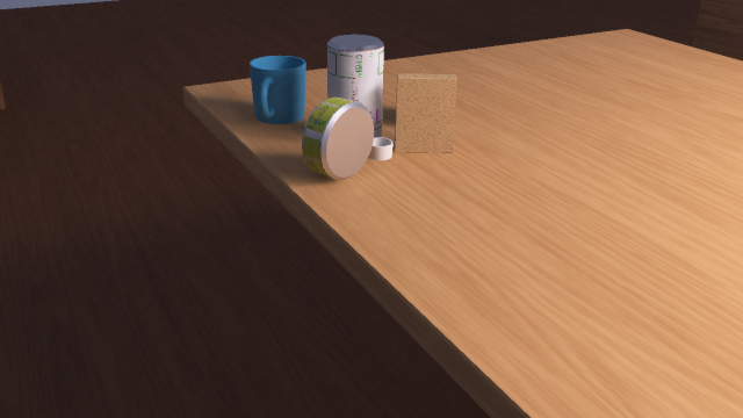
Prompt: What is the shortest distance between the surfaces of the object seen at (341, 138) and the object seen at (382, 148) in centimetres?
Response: 2.1

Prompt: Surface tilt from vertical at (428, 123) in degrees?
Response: 0

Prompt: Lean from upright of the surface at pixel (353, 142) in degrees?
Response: 0

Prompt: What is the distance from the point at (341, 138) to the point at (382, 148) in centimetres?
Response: 8.6

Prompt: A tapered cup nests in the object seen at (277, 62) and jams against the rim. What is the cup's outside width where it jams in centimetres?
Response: 6.7

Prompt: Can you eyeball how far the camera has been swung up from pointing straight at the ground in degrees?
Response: 64

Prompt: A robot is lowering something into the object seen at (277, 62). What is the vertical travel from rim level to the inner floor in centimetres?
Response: 7.0

